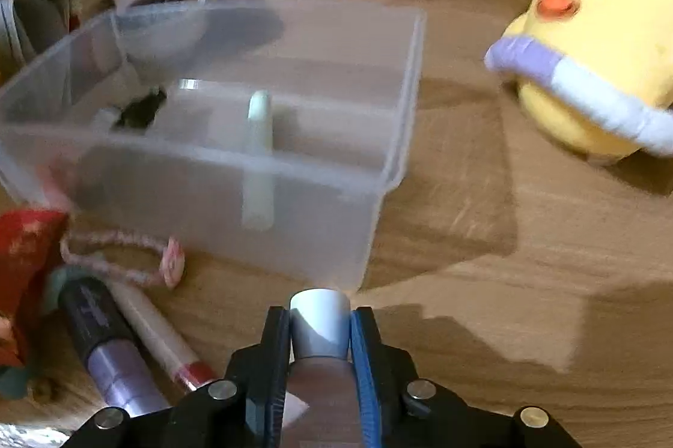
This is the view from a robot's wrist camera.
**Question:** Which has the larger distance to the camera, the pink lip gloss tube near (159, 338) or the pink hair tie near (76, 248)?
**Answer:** The pink hair tie

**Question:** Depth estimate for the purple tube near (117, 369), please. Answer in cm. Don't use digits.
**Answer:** Eleven centimetres

